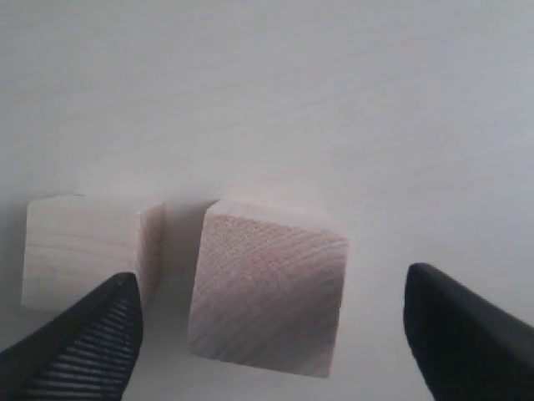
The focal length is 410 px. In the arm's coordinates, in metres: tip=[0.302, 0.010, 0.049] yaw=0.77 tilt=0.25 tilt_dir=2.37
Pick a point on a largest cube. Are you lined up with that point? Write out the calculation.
Largest cube: pixel (268, 291)
Going straight down, the gripper lands at: (269, 280)
Gap right in the image ~ 0.000 m
Gap up in the image ~ -0.004 m
Image right, in the arm's axes = (cos(yaw), sin(yaw)) = (cos(0.77), sin(0.77)) = (0.718, 0.696)
Image up, in the arm's axes = (-sin(yaw), cos(yaw)) = (-0.696, 0.718)
Move = gap right * image right + gap up * image up = 0.000 * (0.718, 0.696) + (-0.004) * (-0.696, 0.718) = (0.003, -0.003) m
New position = tip + move = (0.302, 0.010) + (0.003, -0.003) = (0.305, 0.007) m
Distance to move = sqrt(0.003**2 + (-0.003)**2) = 0.004 m
Lined up (within 0.02 m)? 0.004 < 0.02, so yes
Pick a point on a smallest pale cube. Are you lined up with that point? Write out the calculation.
Smallest pale cube: pixel (84, 240)
Going straight down, the gripper lands at: (269, 280)
Gap right in the image ~ -0.066 m
Gap up in the image ~ 0.010 m
Image right, in the arm's axes = (cos(yaw), sin(yaw)) = (cos(0.77), sin(0.77)) = (0.718, 0.696)
Image up, in the arm's axes = (-sin(yaw), cos(yaw)) = (-0.696, 0.718)
Move = gap right * image right + gap up * image up = -0.066 * (0.718, 0.696) + 0.010 * (-0.696, 0.718) = (-0.054, -0.039) m
New position = tip + move = (0.302, 0.010) + (-0.054, -0.039) = (0.248, -0.029) m
Distance to move = sqrt((-0.054)**2 + (-0.039)**2) = 0.067 m
Lined up (within 0.02 m)? 0.067 >= 0.02, so no
